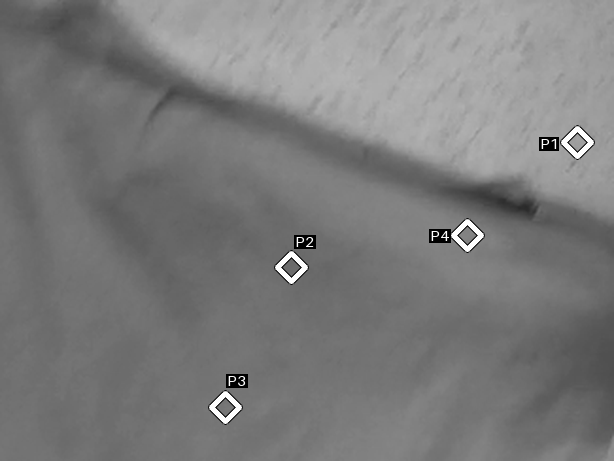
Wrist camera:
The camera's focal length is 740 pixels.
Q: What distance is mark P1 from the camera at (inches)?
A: 13.3 in.
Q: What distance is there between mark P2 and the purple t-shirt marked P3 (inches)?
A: 2.2 in.
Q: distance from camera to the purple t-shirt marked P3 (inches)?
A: 10.5 in.
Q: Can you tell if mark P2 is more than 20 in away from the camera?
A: No.
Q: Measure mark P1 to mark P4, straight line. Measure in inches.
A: 3.0 in.
